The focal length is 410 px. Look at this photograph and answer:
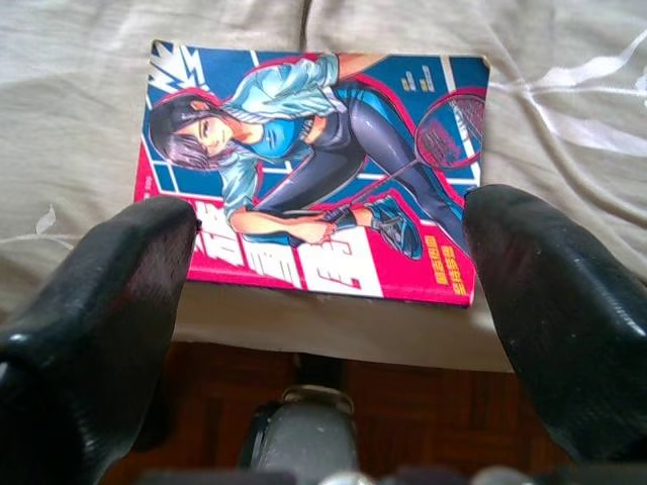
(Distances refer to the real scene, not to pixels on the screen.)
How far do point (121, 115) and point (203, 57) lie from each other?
68 mm

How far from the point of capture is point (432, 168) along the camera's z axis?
0.789 feet

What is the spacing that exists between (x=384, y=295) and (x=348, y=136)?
0.326 feet

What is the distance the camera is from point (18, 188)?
0.892 feet

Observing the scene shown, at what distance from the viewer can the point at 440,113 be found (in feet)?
0.79

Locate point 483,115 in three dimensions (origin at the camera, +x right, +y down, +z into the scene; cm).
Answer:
(10.0, -7.4, 24.0)

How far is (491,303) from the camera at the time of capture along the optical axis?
0.09m

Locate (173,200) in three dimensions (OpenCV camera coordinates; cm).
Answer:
(-3.3, -0.9, 9.2)

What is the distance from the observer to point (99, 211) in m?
0.27

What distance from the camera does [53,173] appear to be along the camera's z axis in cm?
27.1

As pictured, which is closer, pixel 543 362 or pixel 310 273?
pixel 543 362

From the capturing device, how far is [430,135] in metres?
0.24

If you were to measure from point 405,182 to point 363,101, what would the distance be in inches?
2.24

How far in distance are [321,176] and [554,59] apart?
16.8 cm

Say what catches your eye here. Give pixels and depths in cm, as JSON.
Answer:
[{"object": "manga book", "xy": [313, 173], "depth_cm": 24.8}]

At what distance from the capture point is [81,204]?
0.882 feet

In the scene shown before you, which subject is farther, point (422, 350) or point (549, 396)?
point (422, 350)

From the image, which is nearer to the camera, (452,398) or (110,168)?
(110,168)
